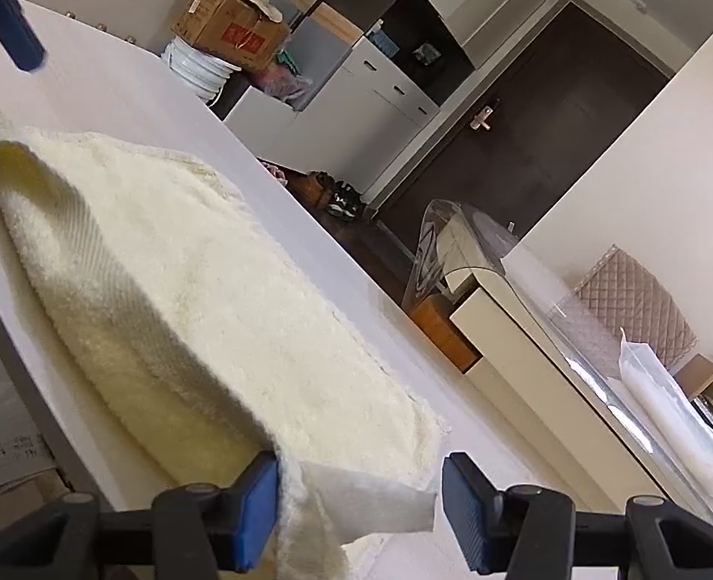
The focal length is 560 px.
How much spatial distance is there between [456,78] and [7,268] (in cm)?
347.5

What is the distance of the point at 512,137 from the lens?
3.280 meters

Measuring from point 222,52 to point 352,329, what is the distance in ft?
6.397

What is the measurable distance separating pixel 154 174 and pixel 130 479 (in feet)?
0.770

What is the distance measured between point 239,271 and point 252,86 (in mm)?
2066

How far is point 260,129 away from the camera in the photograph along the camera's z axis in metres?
2.424

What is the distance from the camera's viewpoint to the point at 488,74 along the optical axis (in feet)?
10.786

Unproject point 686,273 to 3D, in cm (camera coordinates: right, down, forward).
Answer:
(109.0, -7.5, 161.4)

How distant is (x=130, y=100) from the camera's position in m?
0.428

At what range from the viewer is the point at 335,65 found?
240.4 centimetres

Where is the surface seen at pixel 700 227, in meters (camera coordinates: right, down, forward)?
(1.145, -0.231, 1.599)

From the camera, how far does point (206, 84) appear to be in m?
2.026

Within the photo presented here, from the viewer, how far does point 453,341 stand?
0.485 meters

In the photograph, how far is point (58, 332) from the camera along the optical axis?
0.596 ft

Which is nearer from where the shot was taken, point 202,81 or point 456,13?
point 202,81

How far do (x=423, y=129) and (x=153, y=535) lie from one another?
11.638 ft

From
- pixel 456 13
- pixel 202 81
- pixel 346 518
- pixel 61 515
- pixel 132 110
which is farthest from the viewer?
pixel 456 13

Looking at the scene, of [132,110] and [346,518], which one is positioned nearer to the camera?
[346,518]

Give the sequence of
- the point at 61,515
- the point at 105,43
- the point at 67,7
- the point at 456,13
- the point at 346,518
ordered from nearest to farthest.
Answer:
the point at 61,515
the point at 346,518
the point at 105,43
the point at 67,7
the point at 456,13

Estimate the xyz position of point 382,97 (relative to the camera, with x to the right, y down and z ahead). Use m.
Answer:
(0.138, -1.037, 2.877)

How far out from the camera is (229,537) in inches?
3.46

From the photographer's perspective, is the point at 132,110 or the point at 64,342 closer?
the point at 64,342

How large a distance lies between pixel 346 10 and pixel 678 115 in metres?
1.549
